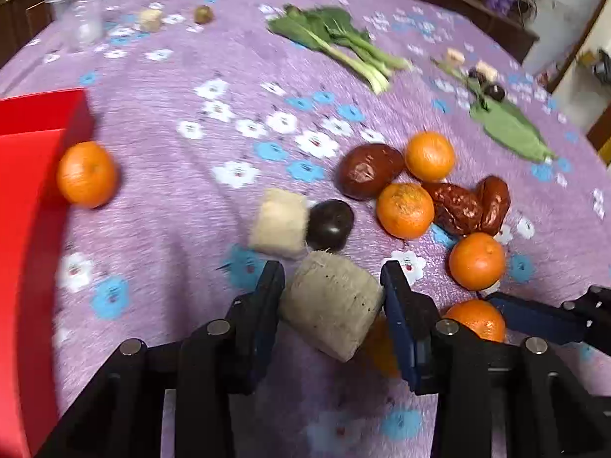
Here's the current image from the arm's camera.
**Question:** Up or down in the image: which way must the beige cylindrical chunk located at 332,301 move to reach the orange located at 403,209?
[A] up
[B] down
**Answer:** A

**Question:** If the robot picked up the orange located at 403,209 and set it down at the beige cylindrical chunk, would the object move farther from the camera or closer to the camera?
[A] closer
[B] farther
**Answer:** A

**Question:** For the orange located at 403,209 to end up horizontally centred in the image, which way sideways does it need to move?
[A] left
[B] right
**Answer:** A

